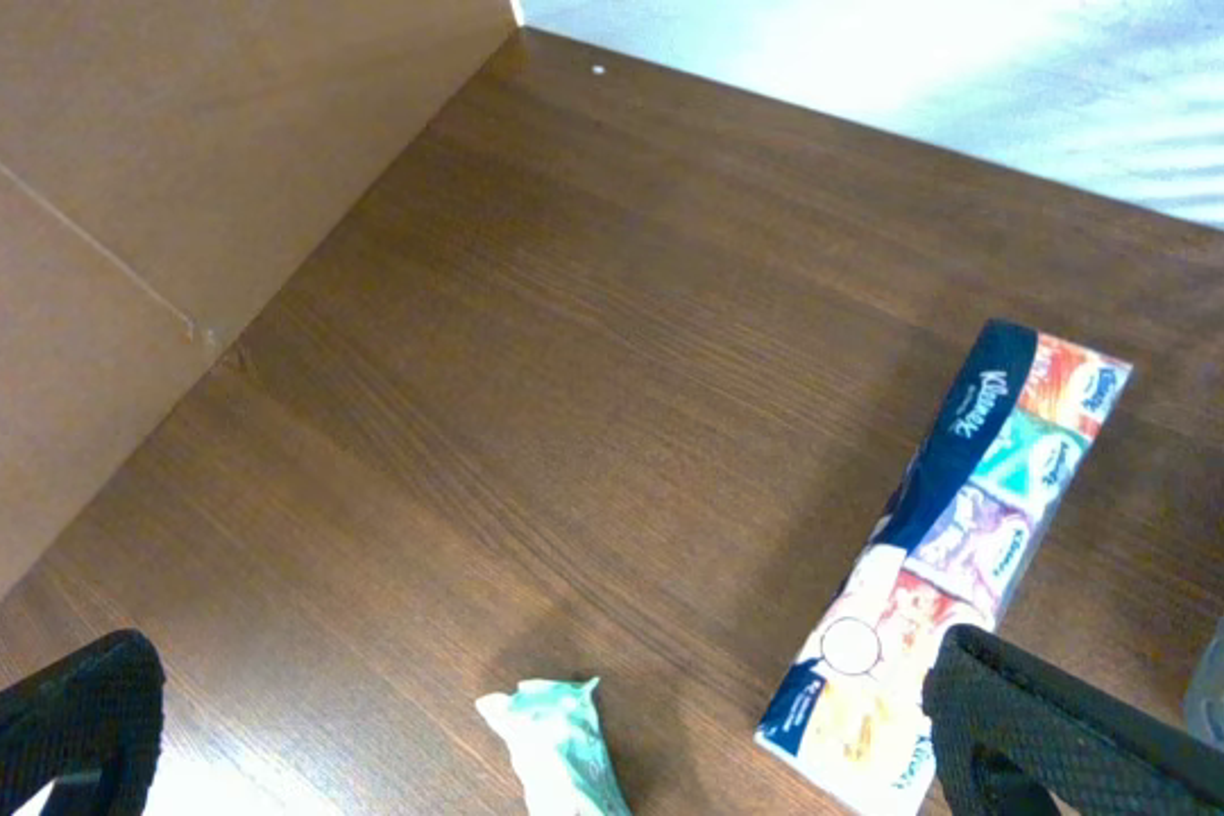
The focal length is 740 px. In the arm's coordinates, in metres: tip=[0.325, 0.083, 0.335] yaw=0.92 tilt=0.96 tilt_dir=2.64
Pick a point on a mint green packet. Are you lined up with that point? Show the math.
Mint green packet: pixel (542, 721)
Spot straight below the gripper: (705, 765)
Gap right in the picture ≈ -0.079 m
Gap up in the picture ≈ 0.019 m
Picture right, in the arm's axes = (cos(yaw), sin(yaw)) = (cos(0.92), sin(0.92)) = (0.606, 0.796)
Picture up, in the arm's axes = (-sin(yaw), cos(yaw)) = (-0.796, 0.606)
Move = gap right × picture right + gap up × picture up = -0.079 × (0.606, 0.796) + 0.019 × (-0.796, 0.606) = (-0.063, -0.051) m
New position = tip + move = (0.325, 0.083) + (-0.063, -0.051) = (0.262, 0.032) m
Distance to move = √((-0.063)² + (-0.051)²) = 0.081 m
Lined up (within 0.02 m)? 0.081 ≥ 0.02, so no
